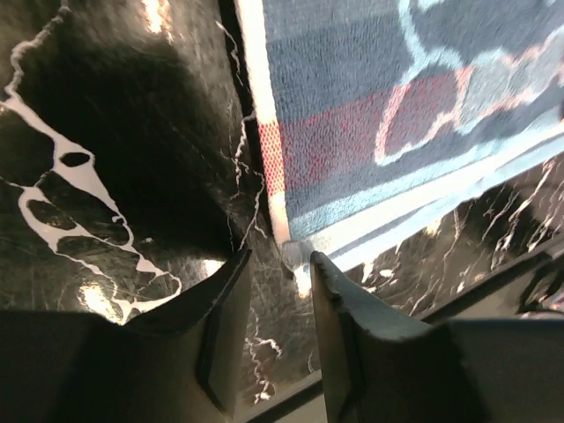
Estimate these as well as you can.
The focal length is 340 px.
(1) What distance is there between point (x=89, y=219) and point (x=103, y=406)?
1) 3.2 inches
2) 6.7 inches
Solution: 1)
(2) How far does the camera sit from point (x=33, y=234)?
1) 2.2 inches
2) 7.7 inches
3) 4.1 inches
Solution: 3)
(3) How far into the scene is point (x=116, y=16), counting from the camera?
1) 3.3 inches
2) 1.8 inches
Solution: 1)
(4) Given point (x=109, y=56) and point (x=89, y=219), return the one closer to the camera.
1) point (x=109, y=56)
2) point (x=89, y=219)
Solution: 1)
